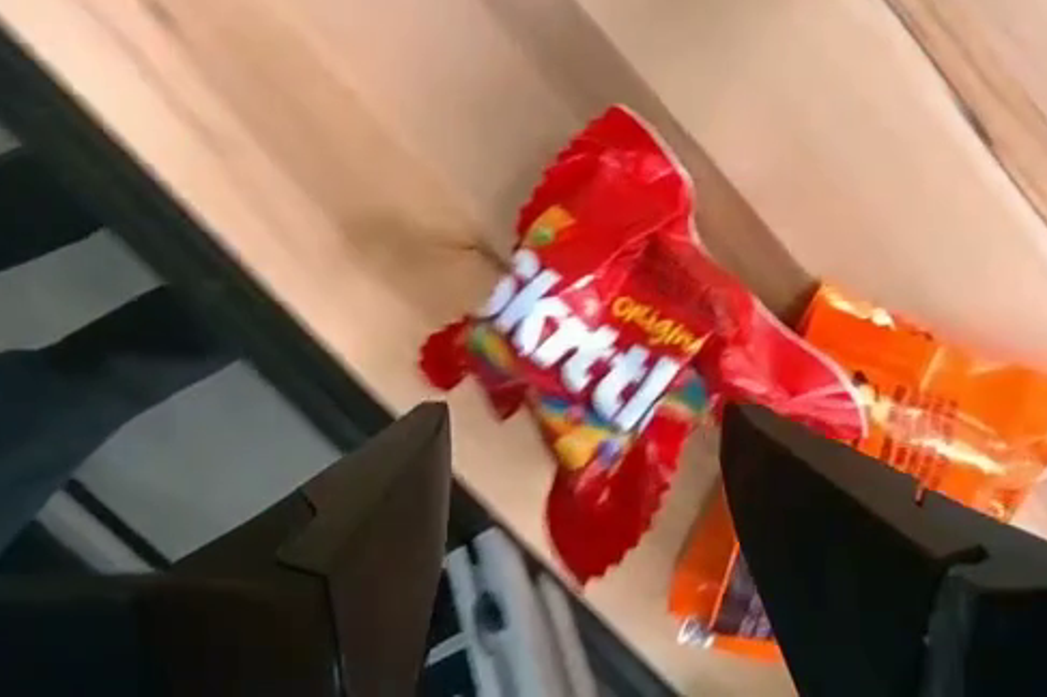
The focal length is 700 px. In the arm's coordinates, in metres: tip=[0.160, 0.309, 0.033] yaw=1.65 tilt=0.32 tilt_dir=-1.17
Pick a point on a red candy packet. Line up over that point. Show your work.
Red candy packet: at (618, 334)
Where the gripper would land: (602, 412)
Error right in the image ≈ 0.000 m
Error up in the image ≈ 0.010 m
Image right, in the arm's axes = (cos(yaw), sin(yaw)) = (cos(1.65), sin(1.65)) = (-0.079, 0.997)
Image up, in the arm's axes = (-sin(yaw), cos(yaw)) = (-0.997, -0.079)
Move = error right · image right + error up · image up = 0.000 · (-0.079, 0.997) + 0.010 · (-0.997, -0.079) = (-0.010, -0.001) m
Goal = tip + move = (0.160, 0.309) + (-0.010, -0.001) = (0.150, 0.308) m
Distance to move = √((-0.010)² + (-0.001)²) = 0.010 m
Lined up before moving (within 0.02 m)? 0.010 < 0.02, so yes
